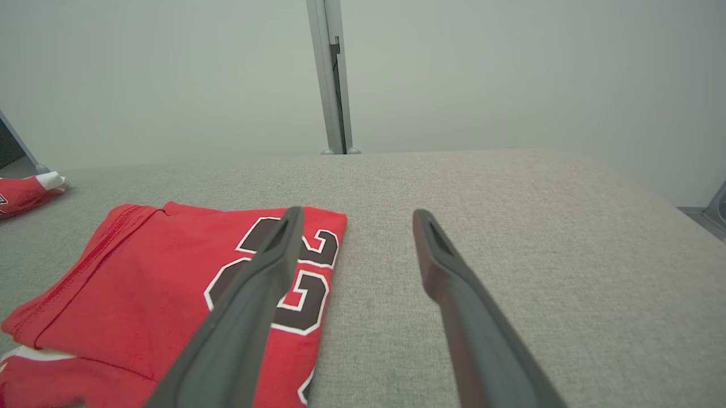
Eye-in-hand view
Estimate the distance that separates the surface at (x=576, y=194) and the surface at (x=134, y=276). In centimeters, please.
=> 41.9 cm
Determine whether the surface at (x=99, y=141) is positioned farther from the camera than the surface at (x=607, y=222). Write 1 for yes and 0 for no.
=> 1
Depth estimate for the surface at (x=134, y=276), please. In centimeters, please.
=> 19.5 cm
Which sits in front relative to the camera, the surface at (x=274, y=165) or the surface at (x=336, y=186)?
=> the surface at (x=336, y=186)
I need to know: is the surface at (x=576, y=194) over 20 cm from the camera? Write 1 for yes and 0 for no.
=> 1
